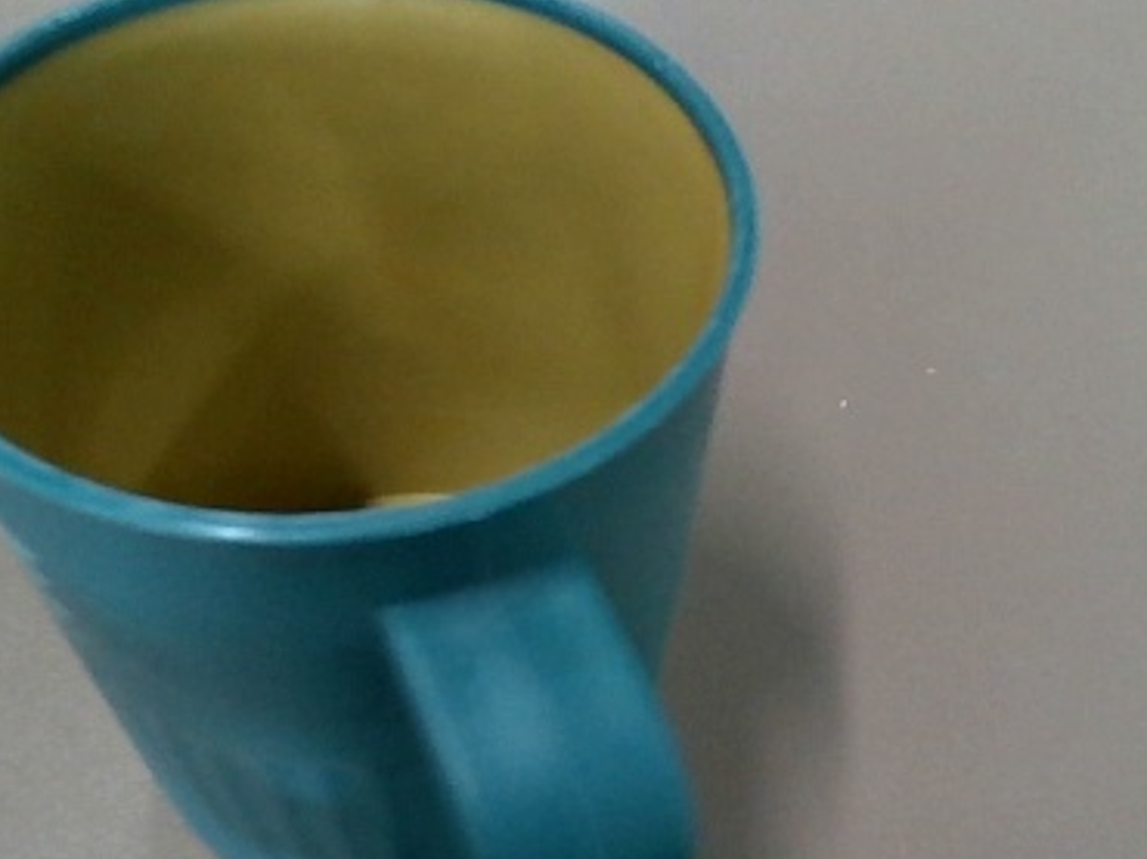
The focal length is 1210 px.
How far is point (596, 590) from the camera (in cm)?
10.8
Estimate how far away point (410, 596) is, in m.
0.103
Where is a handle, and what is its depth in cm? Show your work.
Pixel: (528, 686)
Opposite edges: (462, 844), (688, 786)
Apparent size = √((688 − 462)² + (844 − 786)²) = 233 px
Actual size ≈ 1.9 cm
Depth = focal length × actual size ÷ apparent size = 1210 × 1.9 ÷ 233 = 9.9 cm
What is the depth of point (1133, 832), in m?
0.178
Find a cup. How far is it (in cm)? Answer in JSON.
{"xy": [308, 289], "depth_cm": 16.2}
